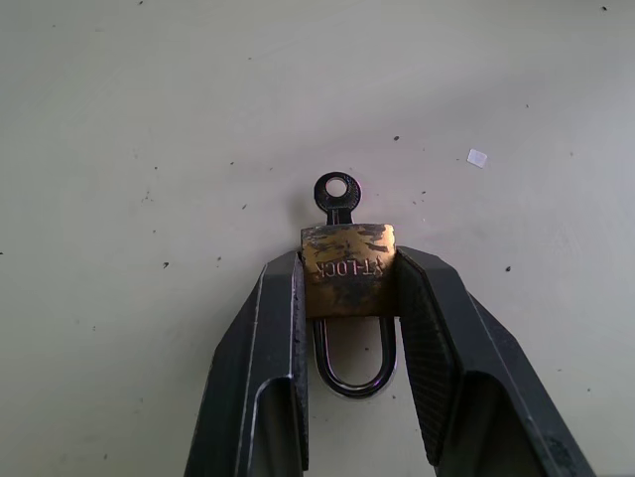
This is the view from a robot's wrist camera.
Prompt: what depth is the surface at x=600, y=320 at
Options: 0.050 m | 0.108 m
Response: 0.108 m

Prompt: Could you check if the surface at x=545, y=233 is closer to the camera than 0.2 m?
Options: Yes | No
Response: Yes

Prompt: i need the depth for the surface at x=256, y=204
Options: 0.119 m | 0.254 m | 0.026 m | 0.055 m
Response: 0.119 m

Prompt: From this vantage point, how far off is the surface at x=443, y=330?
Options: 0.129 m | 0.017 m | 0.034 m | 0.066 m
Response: 0.066 m

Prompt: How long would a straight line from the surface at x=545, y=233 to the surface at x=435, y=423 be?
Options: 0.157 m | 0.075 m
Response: 0.075 m

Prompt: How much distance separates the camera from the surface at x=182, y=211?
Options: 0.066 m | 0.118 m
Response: 0.118 m

